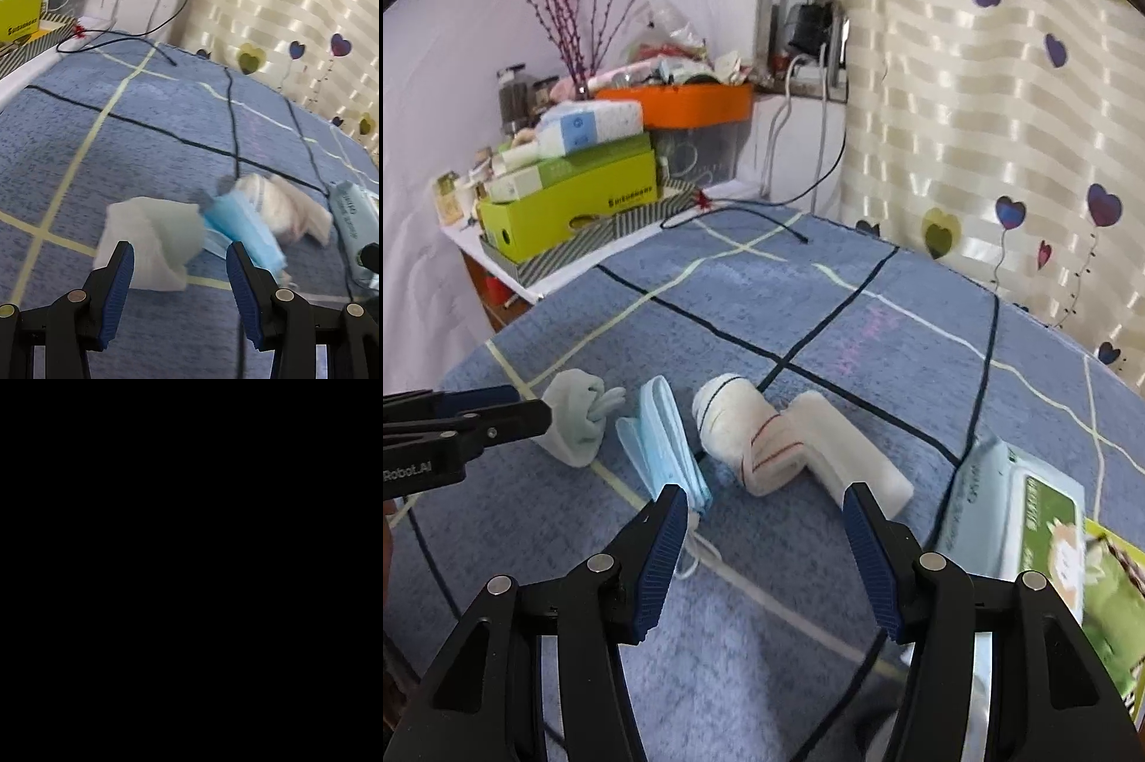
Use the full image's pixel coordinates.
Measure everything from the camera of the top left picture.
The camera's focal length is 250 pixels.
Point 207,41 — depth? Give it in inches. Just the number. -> 18.6
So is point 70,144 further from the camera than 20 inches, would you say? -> No.
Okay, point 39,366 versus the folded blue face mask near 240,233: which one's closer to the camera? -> point 39,366
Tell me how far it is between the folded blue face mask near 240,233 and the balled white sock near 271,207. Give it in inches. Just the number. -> 1.8
